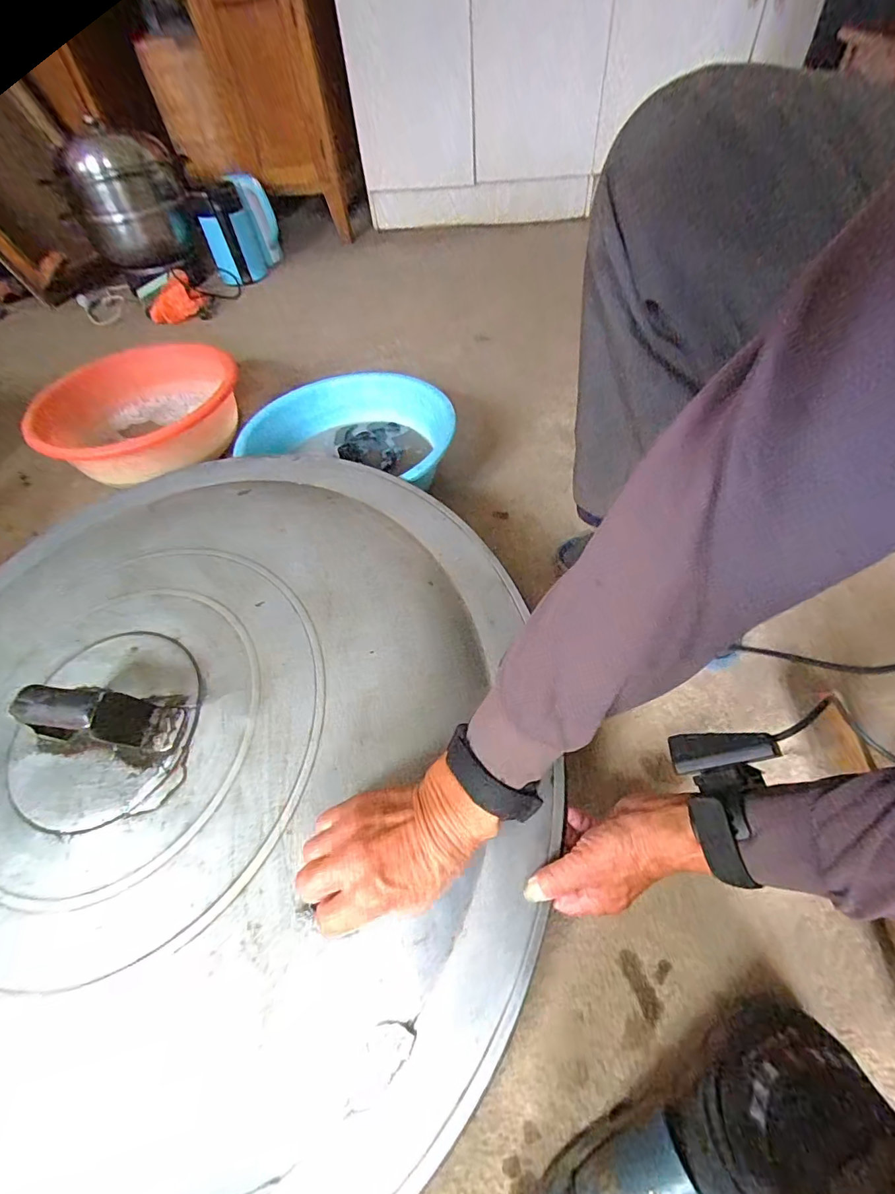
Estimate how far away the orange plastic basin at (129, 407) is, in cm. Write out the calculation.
Opposite edges: (24, 441), (238, 369)
Actual span ≈ 43.6 cm
Apparent span = √((238 - 24)² + (441 - 369)²) = 226 px
Focal length ≈ 460 px
Distance from the camera = focal length · actual span / apparent span = 460 · 43.6 / 226 = 88.7 cm
